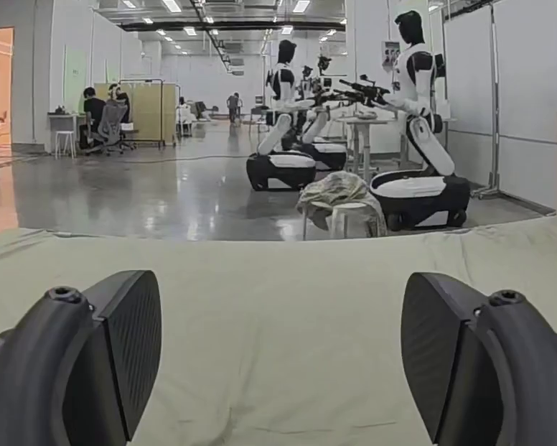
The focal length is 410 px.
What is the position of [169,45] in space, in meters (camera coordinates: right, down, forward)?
(-2.121, -3.278, 7.021)

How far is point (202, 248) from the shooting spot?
1191 millimetres

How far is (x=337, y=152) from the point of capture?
5.198 m

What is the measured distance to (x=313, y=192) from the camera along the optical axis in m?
1.868

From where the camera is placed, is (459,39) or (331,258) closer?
(331,258)

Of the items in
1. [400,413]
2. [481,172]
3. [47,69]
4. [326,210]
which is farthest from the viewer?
[47,69]

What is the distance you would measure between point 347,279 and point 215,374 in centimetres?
44.8

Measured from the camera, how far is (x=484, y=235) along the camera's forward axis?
1.209m

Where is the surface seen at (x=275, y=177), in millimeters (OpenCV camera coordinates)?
(-33, -462, 4124)

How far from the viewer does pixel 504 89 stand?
10.262 feet

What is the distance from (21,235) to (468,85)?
13.342ft

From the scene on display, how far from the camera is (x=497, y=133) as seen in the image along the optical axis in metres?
3.383

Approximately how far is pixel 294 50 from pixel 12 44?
202.55 inches

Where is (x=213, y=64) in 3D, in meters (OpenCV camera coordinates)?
(-1.254, -2.962, 7.230)

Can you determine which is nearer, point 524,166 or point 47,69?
point 524,166

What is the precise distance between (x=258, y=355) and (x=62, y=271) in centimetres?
57.0

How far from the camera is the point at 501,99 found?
10.556 ft

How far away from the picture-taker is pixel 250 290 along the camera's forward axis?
3.015 ft

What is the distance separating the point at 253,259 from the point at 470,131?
355.8cm

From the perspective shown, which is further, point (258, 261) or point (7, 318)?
point (258, 261)

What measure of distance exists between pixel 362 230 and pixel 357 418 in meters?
1.351

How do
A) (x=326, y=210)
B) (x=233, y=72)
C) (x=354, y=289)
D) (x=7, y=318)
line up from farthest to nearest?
1. (x=233, y=72)
2. (x=326, y=210)
3. (x=354, y=289)
4. (x=7, y=318)

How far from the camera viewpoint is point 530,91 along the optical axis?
2.764 m
